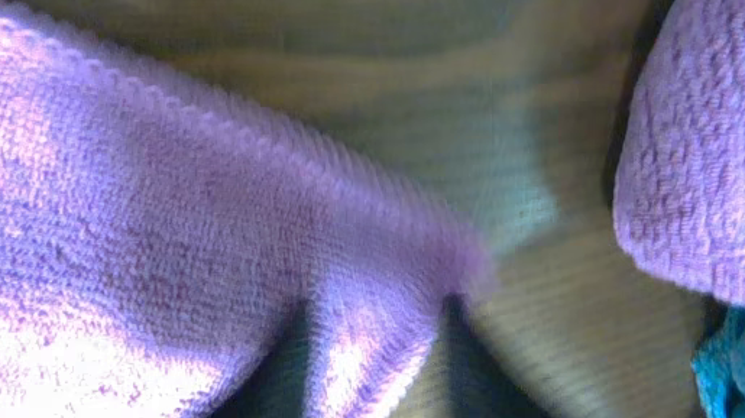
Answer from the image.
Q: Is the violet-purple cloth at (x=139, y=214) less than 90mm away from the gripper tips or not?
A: Yes
